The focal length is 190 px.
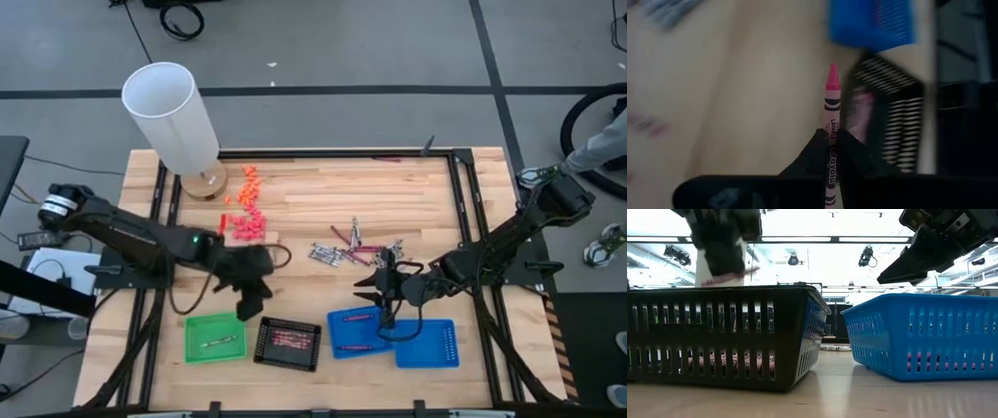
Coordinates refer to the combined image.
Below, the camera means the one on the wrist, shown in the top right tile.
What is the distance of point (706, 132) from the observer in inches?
7.32

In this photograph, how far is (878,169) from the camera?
0.06 m

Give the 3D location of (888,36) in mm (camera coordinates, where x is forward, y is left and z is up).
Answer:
(234, -94, 87)

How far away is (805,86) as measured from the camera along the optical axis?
23.7 cm

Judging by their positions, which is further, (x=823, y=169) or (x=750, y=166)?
(x=750, y=166)

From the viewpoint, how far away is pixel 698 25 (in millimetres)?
201

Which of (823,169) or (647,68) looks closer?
(823,169)

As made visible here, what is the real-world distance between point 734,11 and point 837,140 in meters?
0.21

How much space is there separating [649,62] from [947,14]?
0.52 metres

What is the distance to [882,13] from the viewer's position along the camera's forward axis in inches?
11.88

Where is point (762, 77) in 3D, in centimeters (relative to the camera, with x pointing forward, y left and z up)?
(21.8, 5.9, 3.3)

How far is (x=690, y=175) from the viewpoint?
6.85 inches

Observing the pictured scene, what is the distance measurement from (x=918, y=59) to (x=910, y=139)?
0.17 meters

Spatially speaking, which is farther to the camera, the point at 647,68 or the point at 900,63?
the point at 900,63

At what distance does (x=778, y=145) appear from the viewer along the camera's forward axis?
21.1 cm

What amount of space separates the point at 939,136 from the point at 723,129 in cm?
33.2

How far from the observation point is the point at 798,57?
0.24 m
